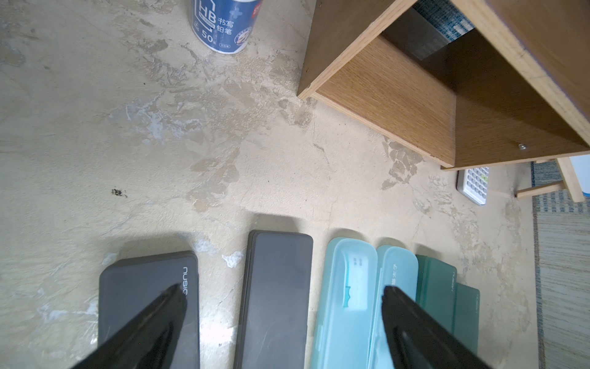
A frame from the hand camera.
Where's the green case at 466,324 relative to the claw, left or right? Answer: right
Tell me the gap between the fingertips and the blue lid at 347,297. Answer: approx. 19.0 cm
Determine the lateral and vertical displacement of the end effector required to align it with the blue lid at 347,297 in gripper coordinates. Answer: 7.4 cm right; 14.4 cm down
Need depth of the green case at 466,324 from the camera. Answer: approx. 32.8 cm
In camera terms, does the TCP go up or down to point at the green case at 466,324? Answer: down
